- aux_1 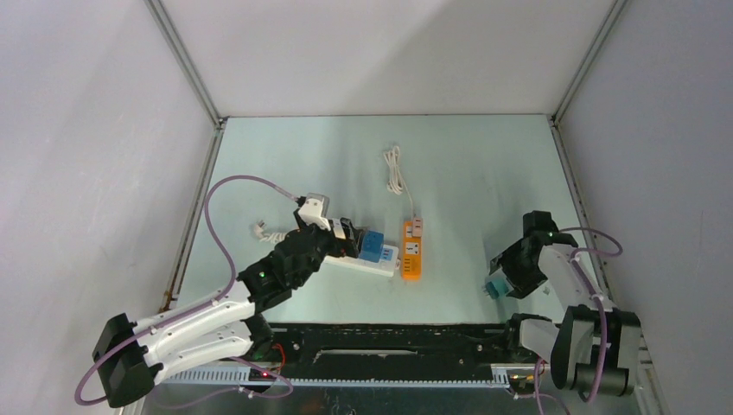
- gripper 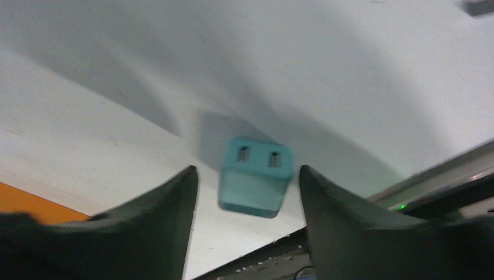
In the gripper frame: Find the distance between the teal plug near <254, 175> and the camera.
0.14 m
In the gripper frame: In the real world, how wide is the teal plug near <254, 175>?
0.04 m
